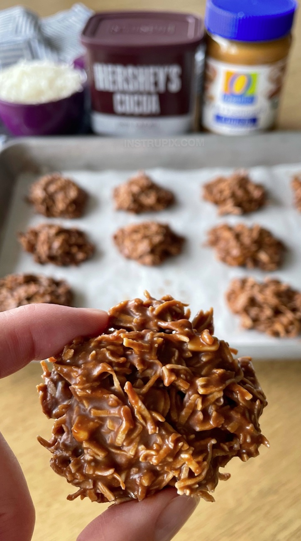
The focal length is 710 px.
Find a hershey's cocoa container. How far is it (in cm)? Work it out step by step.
Position in the image: (143, 72)
Endpoints: (140, 136), (147, 11)
Span in pixels = sqrt((147 - 140)**2 + (136 - 11)**2) = 125 px
Real span ~ 11.3 cm
Distance = focal length * real span / span in pixels = 710 * 11.3 / 125 = 64.2 cm
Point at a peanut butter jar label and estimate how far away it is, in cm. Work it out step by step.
Position in the image: (241, 96)
Endpoints: (203, 112), (283, 77)
Span in pixels = sqrt((283 - 203)**2 + (112 - 77)**2) = 87 px
Real span ~ 7.8 cm
Distance = focal length * real span / span in pixels = 710 * 7.8 / 87 = 63.7 cm
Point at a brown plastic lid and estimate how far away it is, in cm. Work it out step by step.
Position in the image: (142, 30)
Endpoints: (82, 32), (202, 28)
Span in pixels = sqrt((202 - 82)**2 + (32 - 28)**2) = 120 px
Real span ~ 10.8 cm
Distance = focal length * real span / span in pixels = 710 * 10.8 / 120 = 63.9 cm
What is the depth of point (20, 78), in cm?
66.8
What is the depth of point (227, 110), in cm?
64.3
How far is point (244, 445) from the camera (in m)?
0.400
